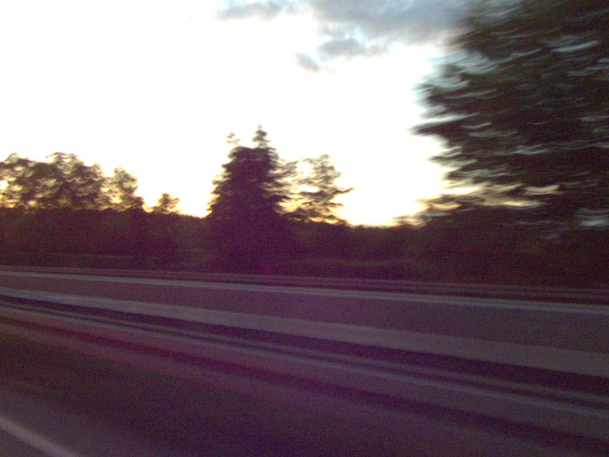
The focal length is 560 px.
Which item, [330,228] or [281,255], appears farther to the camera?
[330,228]

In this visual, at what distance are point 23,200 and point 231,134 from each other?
2651 centimetres

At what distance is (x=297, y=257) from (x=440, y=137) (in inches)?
631

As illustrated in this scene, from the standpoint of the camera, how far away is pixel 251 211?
128 ft

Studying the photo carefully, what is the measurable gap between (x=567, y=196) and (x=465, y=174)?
3.48 meters

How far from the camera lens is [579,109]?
59.2ft

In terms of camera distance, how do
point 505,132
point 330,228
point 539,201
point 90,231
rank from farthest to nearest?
point 90,231
point 330,228
point 539,201
point 505,132

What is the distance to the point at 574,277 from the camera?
773 inches

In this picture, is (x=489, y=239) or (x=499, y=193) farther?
(x=499, y=193)

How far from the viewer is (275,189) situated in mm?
45476

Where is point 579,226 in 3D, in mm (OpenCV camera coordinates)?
(9078, -56, 19880)

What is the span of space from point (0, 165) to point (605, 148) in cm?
5756

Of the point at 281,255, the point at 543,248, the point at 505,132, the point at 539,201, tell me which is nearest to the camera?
the point at 505,132

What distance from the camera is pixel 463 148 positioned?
22526 millimetres

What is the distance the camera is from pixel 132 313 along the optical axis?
13.9 meters

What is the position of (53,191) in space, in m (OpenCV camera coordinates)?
(-24.16, -3.44, 51.76)

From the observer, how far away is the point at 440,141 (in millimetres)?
24592

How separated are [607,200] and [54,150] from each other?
50.9 metres

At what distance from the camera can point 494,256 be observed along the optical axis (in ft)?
71.8

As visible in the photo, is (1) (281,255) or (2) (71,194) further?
(2) (71,194)

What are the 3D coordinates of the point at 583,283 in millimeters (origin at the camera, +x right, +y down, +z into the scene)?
(9089, 1776, 19581)

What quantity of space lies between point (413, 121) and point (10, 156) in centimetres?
5374

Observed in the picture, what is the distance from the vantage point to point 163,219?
56281 millimetres
